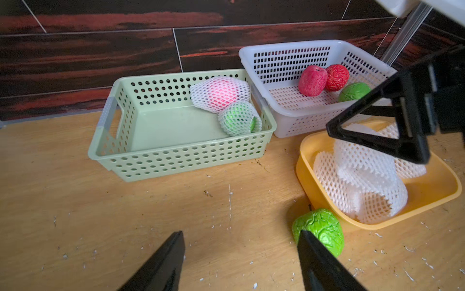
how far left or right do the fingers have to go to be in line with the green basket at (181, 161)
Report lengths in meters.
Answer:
0.099 meters left
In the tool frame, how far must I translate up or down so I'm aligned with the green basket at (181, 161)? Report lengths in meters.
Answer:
0.061 meters down
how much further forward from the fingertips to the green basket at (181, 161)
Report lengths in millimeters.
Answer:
approximately 180 millimeters
